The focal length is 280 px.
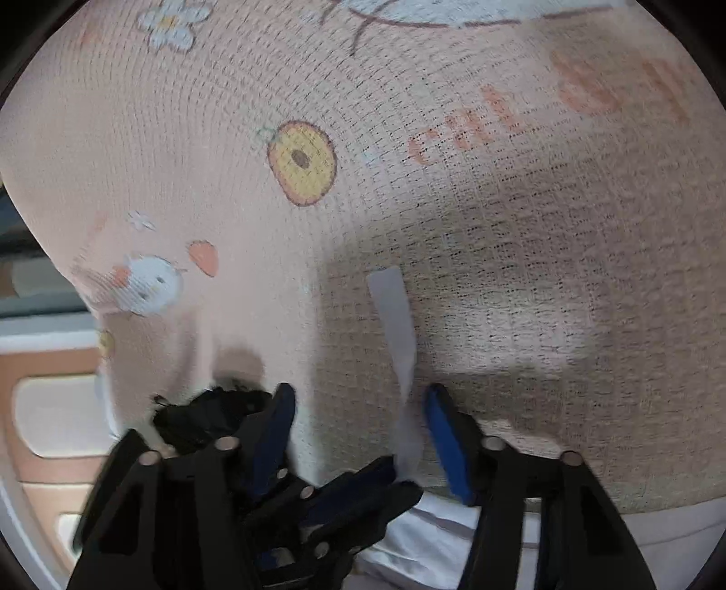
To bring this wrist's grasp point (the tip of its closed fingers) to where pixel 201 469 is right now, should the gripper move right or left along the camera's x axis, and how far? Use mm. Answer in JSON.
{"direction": "left", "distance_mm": 46}

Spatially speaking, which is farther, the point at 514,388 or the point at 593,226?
the point at 514,388

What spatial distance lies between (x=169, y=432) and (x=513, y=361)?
377 mm

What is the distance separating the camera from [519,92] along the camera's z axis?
71 mm

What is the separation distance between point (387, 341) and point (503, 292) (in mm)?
60

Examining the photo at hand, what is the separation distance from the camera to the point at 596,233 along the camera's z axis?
0.06 meters

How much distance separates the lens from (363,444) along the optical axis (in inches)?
5.76

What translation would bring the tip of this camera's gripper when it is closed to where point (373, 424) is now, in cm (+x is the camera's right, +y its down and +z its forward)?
(0.4, 2.4, 1.1)

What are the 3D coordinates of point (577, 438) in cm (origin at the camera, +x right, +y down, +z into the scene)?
(7.4, 4.4, 6.8)

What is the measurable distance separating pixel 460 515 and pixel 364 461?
0.217 ft

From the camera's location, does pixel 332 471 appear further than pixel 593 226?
Yes

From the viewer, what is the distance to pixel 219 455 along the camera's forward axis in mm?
66

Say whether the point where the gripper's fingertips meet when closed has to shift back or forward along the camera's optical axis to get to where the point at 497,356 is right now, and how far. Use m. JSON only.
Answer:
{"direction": "back", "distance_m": 0.037}

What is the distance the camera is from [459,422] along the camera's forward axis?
8.6cm

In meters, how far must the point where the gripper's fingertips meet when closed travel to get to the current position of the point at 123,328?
0.57

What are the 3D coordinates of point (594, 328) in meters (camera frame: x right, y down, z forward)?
(0.072, 0.006, 0.065)

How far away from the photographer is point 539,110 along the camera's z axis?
0.07m

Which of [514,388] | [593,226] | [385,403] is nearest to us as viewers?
[593,226]

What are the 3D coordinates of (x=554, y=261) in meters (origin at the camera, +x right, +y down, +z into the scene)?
(0.062, -0.016, 0.075)

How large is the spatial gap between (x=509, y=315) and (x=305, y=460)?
192 millimetres

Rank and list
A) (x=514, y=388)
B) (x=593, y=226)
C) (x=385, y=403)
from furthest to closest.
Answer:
(x=385, y=403)
(x=514, y=388)
(x=593, y=226)

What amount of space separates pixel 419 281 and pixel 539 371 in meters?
0.06

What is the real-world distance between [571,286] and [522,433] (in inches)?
2.17

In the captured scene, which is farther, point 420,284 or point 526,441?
point 420,284

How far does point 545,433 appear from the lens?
77 millimetres

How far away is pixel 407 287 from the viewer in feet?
0.40

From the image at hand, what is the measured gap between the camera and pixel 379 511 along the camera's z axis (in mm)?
84
